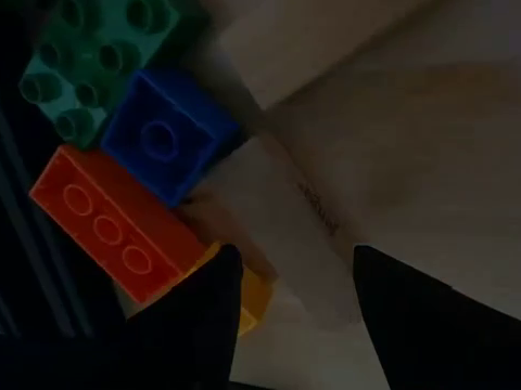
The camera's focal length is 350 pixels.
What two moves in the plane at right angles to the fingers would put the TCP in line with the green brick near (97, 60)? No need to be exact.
62 millimetres to the left, 59 millimetres up

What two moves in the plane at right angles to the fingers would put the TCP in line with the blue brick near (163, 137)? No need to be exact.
44 millimetres to the left, 35 millimetres up

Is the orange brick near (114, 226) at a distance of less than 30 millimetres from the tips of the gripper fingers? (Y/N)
N

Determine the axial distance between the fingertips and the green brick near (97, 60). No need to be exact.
about 17 millimetres

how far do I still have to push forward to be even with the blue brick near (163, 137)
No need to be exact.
about 18 millimetres

